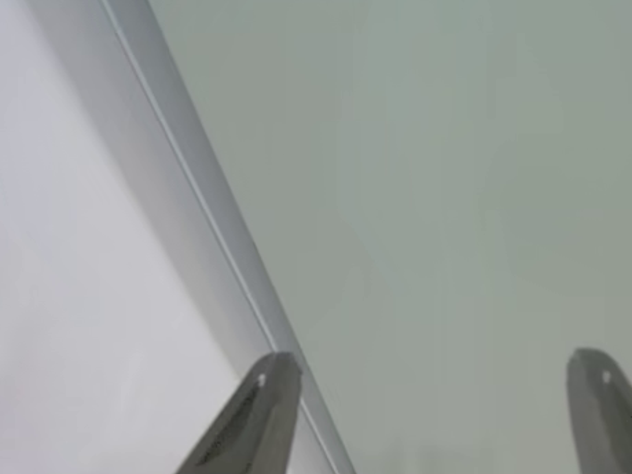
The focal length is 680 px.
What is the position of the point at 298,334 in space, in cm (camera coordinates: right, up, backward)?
(-0.9, -5.3, -36.3)

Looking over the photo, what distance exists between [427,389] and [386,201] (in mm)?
129

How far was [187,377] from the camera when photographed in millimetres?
368

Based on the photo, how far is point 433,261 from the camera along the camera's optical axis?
0.328m

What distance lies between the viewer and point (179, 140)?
0.313 metres

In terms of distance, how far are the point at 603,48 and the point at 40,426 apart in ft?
1.164

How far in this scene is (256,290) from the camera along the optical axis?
355 millimetres

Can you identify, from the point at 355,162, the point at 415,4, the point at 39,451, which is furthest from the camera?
the point at 39,451

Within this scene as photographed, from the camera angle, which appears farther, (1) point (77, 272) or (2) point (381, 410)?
(2) point (381, 410)

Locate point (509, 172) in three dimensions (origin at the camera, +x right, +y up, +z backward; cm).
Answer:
(8.6, 2.9, -29.8)

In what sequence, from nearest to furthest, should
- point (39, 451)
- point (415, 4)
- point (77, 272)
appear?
point (415, 4)
point (77, 272)
point (39, 451)

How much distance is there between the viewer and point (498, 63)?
0.271 metres

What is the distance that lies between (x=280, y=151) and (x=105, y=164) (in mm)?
71

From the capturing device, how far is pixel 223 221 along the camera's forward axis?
0.337m

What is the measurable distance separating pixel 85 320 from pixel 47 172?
0.082 m

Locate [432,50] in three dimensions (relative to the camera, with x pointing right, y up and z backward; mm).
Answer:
(46, 73, -271)

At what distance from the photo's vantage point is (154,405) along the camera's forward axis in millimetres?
383

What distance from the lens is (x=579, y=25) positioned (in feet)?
0.851

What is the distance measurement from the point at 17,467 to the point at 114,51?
0.273 meters

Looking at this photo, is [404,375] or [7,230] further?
[404,375]

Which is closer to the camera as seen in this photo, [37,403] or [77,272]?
[77,272]

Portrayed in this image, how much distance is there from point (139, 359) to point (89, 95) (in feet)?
0.461

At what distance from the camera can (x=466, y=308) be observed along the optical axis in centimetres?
34.3
